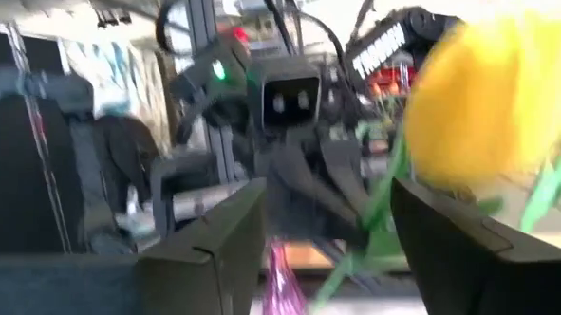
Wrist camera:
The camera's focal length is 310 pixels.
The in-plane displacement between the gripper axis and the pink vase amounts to 2.5 centimetres left and 29.6 centimetres down.
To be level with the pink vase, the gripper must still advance 22.3 centimetres.
